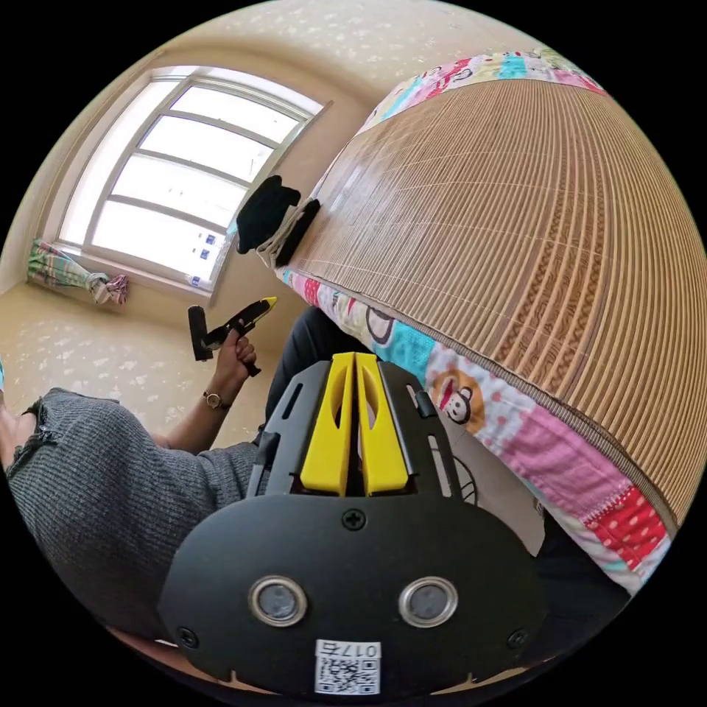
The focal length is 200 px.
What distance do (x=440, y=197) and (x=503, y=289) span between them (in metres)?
0.196

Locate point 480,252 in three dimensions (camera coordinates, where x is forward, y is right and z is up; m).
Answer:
(0.186, 0.141, 0.122)

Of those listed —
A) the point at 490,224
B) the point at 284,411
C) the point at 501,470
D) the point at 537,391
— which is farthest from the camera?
the point at 501,470

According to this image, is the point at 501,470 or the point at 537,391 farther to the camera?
the point at 501,470

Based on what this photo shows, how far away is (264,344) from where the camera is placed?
176.1 centimetres

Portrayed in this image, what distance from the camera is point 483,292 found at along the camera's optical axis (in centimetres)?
17.9

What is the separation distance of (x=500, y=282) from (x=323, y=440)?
0.700ft

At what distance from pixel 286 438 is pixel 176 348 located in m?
1.659

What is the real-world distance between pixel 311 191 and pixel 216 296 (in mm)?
1117

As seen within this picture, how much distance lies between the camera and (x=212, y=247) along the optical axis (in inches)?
49.98

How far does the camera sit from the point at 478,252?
188 mm

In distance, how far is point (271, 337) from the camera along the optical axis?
5.765ft

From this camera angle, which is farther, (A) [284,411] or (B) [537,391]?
(B) [537,391]

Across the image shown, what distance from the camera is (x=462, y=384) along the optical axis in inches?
7.32

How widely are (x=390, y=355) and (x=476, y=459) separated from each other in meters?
0.635

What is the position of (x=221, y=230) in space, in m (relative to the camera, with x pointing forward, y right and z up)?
(1.240, -1.062, 1.049)

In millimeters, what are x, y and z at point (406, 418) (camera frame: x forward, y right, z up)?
(79, 21, -23)

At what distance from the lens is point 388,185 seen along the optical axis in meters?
0.349

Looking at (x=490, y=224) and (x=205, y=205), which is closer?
(x=490, y=224)

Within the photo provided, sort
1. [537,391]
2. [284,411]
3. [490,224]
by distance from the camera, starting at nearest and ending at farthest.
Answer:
1. [284,411]
2. [537,391]
3. [490,224]

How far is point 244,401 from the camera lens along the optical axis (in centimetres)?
118.3

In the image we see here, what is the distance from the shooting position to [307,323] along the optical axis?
50.3 centimetres
